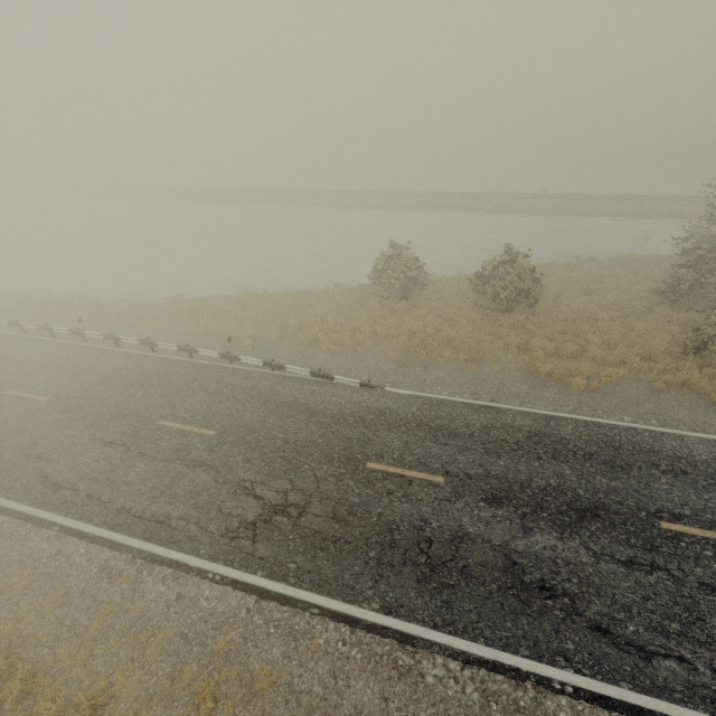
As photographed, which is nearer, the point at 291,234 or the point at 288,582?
the point at 288,582

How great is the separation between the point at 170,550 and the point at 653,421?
14.9 m

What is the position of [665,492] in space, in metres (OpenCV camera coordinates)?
(8.07, 3.54, 9.41)

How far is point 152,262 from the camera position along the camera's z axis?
1117 inches

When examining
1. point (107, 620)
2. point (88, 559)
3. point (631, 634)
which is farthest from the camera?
point (88, 559)

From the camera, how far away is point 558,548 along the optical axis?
8.38 metres

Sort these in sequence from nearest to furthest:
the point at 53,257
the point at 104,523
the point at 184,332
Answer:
1. the point at 104,523
2. the point at 184,332
3. the point at 53,257

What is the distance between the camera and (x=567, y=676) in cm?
663

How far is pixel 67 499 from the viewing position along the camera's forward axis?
1013cm

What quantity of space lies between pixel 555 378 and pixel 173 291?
22090mm

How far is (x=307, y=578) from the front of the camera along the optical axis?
26.8 feet

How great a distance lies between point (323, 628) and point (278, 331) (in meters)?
12.3

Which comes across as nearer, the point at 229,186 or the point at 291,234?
the point at 291,234

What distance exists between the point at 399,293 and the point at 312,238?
15263mm

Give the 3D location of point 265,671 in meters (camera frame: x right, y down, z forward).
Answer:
(-1.80, 6.14, 7.00)

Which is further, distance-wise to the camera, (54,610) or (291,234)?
(291,234)

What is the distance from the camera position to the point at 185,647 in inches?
291

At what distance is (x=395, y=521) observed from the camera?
29.8 feet

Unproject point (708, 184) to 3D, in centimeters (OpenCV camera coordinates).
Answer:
(1698, -842, 1733)

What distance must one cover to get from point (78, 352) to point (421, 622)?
17656 millimetres

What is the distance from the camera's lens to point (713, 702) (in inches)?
246
